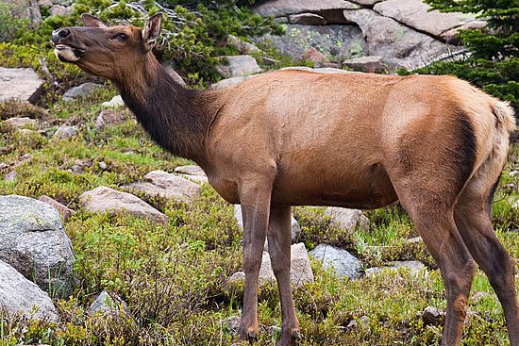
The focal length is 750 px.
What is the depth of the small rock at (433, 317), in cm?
651.6
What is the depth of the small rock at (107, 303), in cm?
600.0
